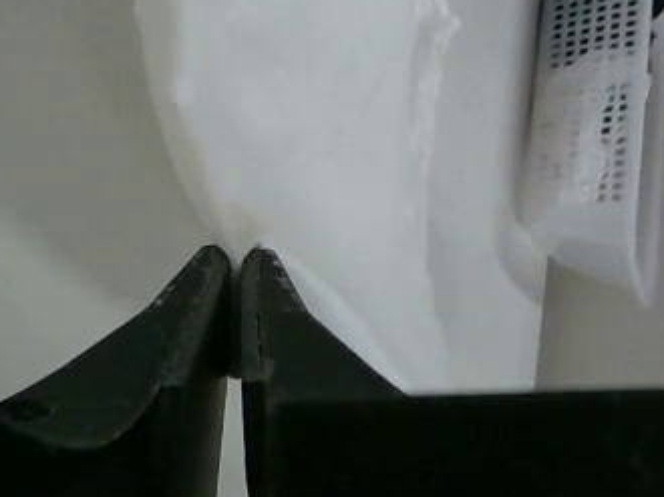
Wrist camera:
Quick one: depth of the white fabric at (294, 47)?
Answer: That's 0.342 meters.
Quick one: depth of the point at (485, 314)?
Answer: That's 0.679 meters.
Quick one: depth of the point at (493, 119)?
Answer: That's 0.671 meters.
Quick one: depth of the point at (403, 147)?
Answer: That's 0.468 meters.
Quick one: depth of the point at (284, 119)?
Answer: That's 0.334 meters.
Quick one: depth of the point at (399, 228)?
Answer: That's 0.478 meters.
